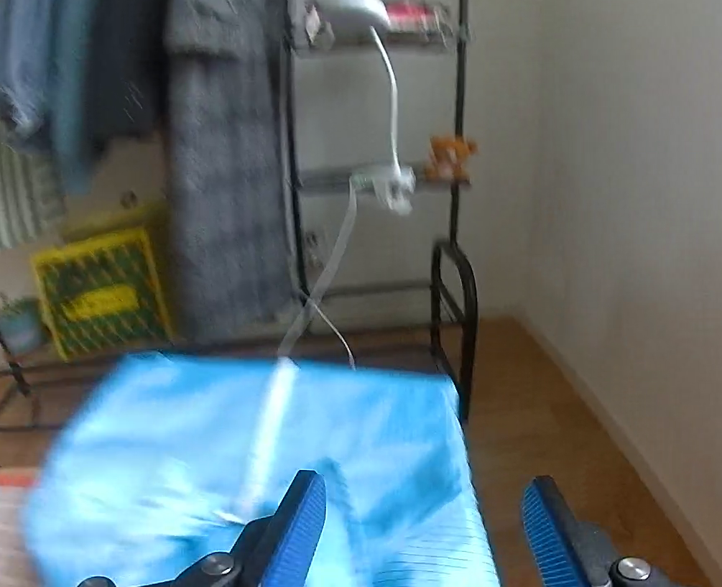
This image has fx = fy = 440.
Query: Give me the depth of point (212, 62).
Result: approximately 61.4 cm
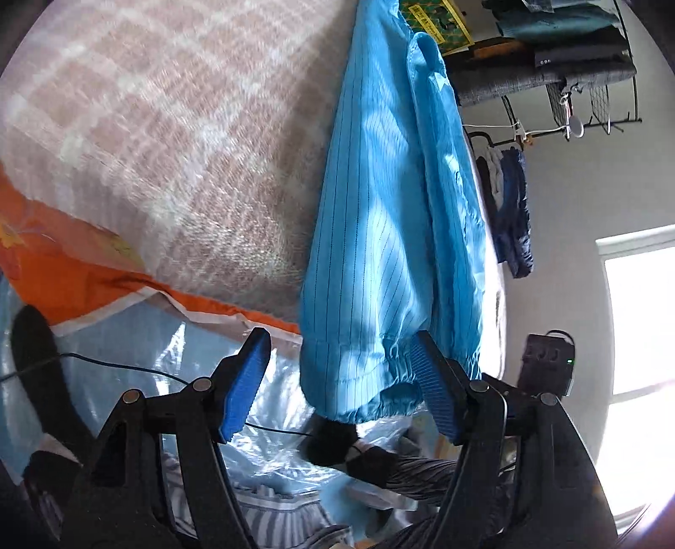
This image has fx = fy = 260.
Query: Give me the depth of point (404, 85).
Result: approximately 22.4 cm
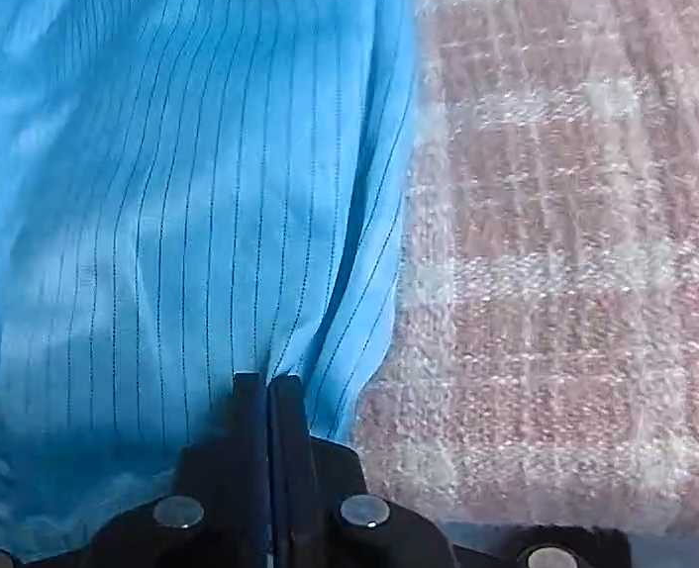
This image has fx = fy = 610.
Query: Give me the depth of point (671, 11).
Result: approximately 12.3 cm
